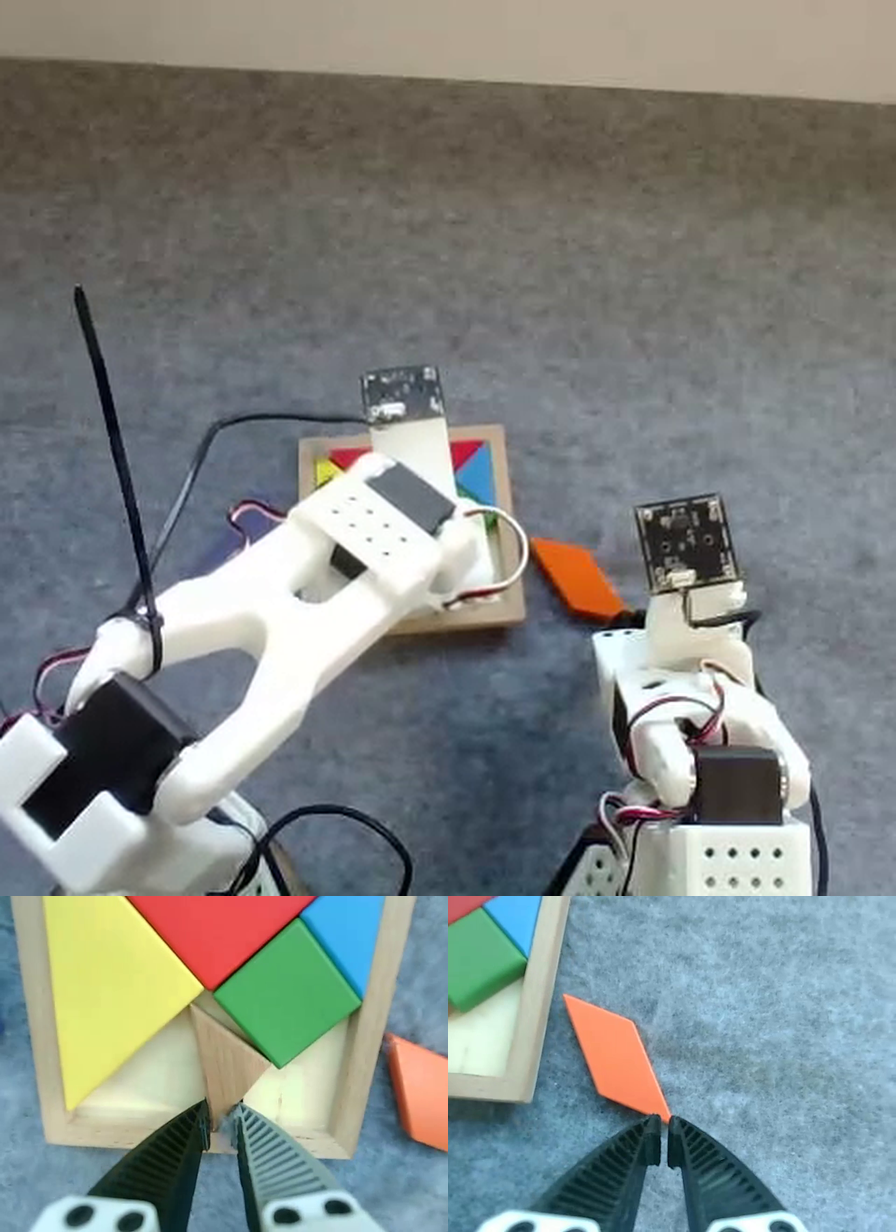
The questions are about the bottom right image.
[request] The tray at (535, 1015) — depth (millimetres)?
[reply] The camera is 137mm from the tray at (535, 1015).
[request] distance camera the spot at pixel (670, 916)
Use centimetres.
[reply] I'd say 16.3cm.
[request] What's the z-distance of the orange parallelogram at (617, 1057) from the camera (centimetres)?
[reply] Estimated at 13.5cm.
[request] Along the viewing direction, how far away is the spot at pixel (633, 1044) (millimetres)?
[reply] About 136mm from the camera.
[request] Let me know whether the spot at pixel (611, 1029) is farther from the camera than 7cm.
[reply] Yes
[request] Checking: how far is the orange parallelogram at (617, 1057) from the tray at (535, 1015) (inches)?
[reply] Roughly 1.6in.
